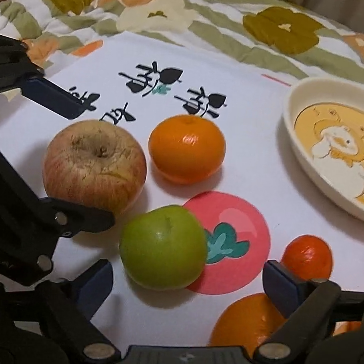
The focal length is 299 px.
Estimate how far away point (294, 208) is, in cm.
23.1
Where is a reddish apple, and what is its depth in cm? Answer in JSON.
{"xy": [94, 166], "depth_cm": 16.8}
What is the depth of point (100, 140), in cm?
18.2
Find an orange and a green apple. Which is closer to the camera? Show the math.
Orange: pixel (187, 148), depth ≈ 21.0 cm
Green apple: pixel (163, 246), depth ≈ 15.8 cm
Comparison: 15.8 < 21.0
Closer to the camera: green apple
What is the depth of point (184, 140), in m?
0.211
